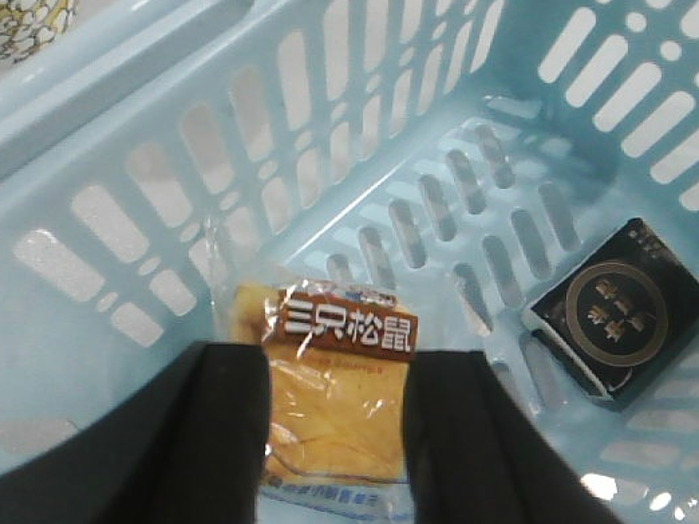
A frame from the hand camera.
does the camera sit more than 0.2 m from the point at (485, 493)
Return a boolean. false
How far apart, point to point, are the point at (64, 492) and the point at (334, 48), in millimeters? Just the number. 184
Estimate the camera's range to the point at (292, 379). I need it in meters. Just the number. 0.257
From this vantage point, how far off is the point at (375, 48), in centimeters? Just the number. 24.8
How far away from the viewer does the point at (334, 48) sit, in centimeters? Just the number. 22.6
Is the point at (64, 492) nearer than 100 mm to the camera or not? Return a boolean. true
